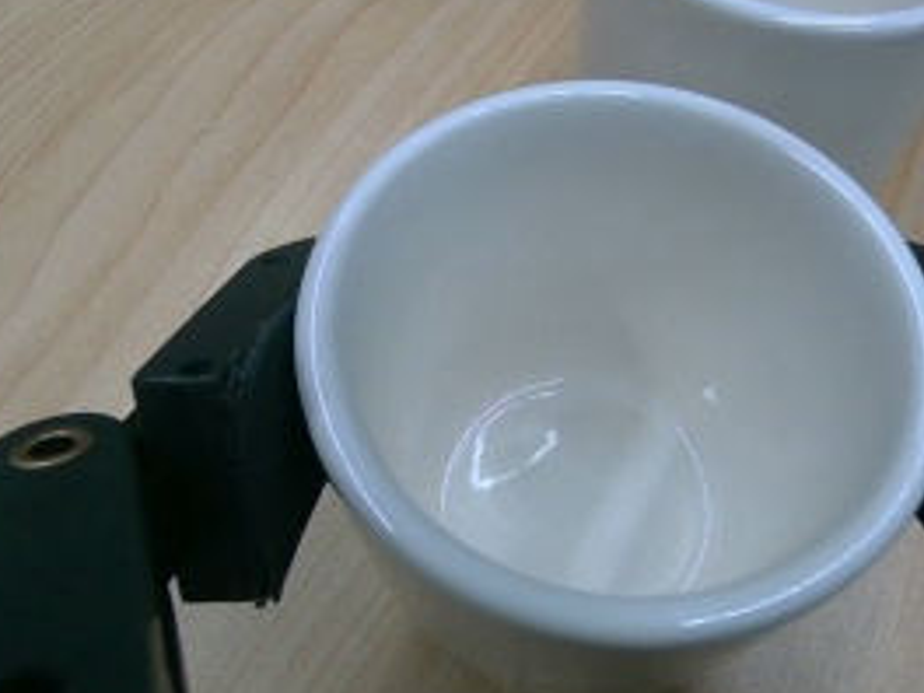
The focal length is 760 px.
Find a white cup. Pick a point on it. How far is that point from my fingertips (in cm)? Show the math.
Where the fingertips would meet: pixel (583, 282), depth ≈ 10.8 cm
White cup: pixel (624, 358), depth ≈ 12.2 cm
Ahead = object depth − fingertip depth = 12.2 − 10.8 = 1.4 cm
Right of the fingertips ≈ 0.7 cm
Down from the fingertips ≈ 1.2 cm
Distance = √(ahead² + right² + down²) = √(1.4² + 0.7² + 1.2²) = 2.0 cm
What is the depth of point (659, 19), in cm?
11.1
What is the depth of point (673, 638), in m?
0.06
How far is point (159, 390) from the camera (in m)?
0.07
